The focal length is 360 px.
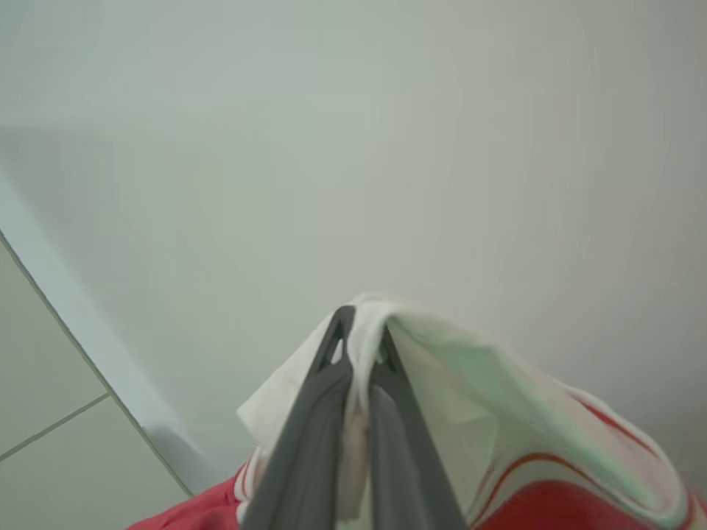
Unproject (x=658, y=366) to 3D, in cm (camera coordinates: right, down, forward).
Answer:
(51.5, 17.1, 57.6)

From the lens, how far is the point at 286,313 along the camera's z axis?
2.760 feet

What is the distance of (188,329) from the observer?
952 millimetres

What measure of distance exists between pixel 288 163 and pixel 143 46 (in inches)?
16.18

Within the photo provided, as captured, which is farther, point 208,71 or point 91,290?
point 91,290

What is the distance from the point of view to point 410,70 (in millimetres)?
594

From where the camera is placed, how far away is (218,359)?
3.062 ft

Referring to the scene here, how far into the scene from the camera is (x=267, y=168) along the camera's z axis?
2.443ft

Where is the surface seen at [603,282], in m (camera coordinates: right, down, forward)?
(0.414, 0.029, 0.577)

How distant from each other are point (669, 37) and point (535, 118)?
0.190m

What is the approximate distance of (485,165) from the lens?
595 millimetres

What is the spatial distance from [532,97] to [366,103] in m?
0.272

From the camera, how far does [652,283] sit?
0.547 m

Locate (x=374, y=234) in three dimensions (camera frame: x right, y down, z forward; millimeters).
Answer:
(42, -59, 705)

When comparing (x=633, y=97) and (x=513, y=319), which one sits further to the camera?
(x=513, y=319)

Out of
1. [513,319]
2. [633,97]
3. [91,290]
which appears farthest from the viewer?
[91,290]

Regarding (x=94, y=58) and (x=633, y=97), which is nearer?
(x=633, y=97)

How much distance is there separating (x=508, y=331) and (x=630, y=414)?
0.845 ft

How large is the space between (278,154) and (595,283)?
62.5 cm

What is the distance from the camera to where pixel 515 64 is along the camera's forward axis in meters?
0.535

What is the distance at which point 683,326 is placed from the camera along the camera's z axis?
0.544m

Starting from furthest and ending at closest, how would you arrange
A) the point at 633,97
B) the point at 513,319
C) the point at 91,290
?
the point at 91,290 → the point at 513,319 → the point at 633,97

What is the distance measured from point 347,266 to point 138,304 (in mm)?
602
